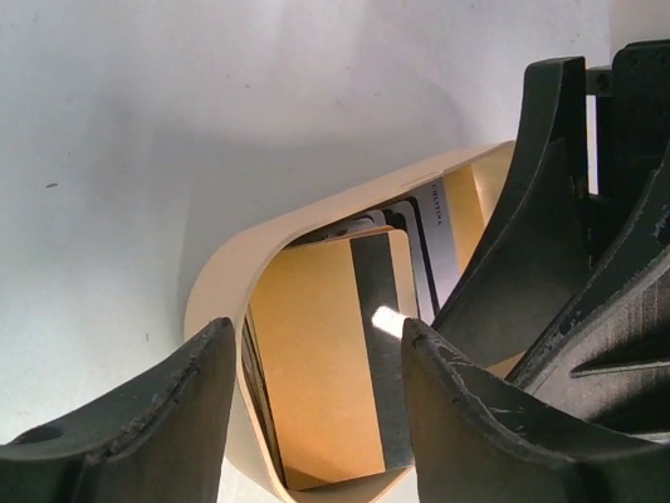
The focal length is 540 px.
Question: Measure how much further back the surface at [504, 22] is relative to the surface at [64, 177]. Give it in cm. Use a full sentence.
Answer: Compared with the surface at [64, 177], the surface at [504, 22] is farther from the lens by 15.3 centimetres.

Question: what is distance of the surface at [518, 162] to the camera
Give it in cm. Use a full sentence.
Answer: The camera is separated from the surface at [518, 162] by 19.2 centimetres.

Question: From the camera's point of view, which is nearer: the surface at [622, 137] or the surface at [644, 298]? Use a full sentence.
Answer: In the depth comparison of the surface at [622, 137] and the surface at [644, 298], the closer one is the surface at [644, 298].

